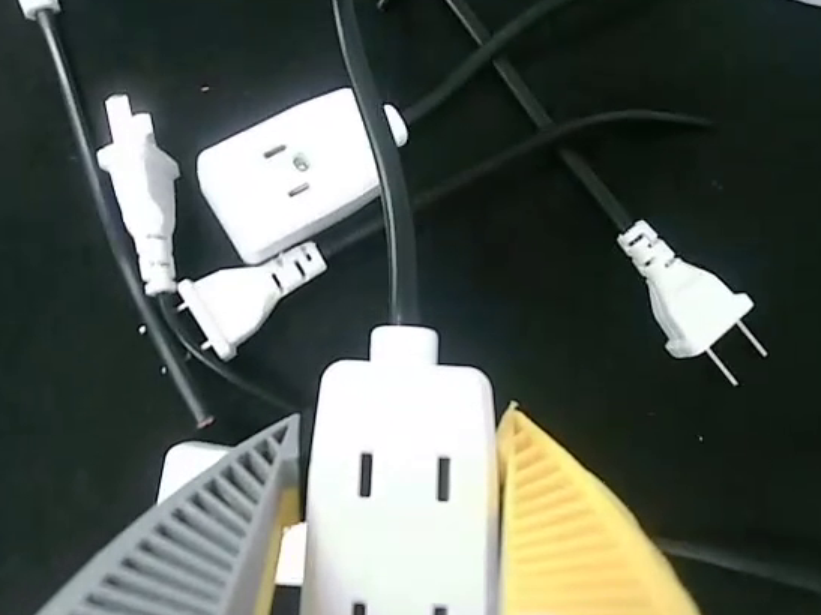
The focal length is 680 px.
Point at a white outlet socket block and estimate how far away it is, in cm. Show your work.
Location: (398, 600)
Endpoints: (306, 508), (496, 514)
Apparent span = √((496 − 306)² + (514 − 508)²) = 190 px
Physical span ≈ 3.2 cm
Depth = focal length × physical span / apparent span = 680 × 3.2 / 190 = 11.5 cm
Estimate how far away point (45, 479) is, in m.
0.176
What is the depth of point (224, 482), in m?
0.107
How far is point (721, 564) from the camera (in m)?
0.186
